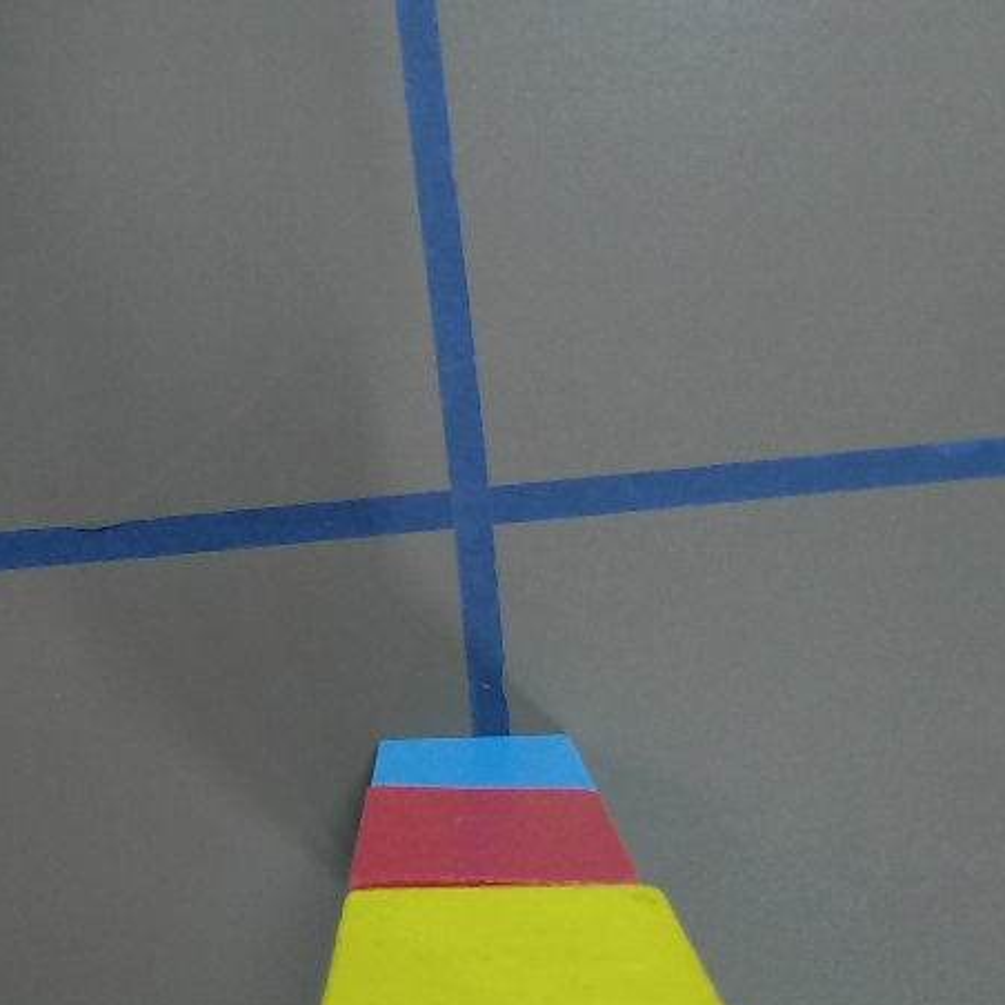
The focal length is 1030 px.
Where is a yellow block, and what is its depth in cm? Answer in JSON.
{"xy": [496, 977], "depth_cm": 16.0}
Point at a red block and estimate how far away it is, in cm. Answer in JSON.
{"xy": [423, 834], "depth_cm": 21.1}
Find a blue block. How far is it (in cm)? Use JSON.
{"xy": [532, 761], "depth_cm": 25.2}
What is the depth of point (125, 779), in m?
0.271
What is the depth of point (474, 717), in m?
0.271
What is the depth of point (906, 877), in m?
0.276
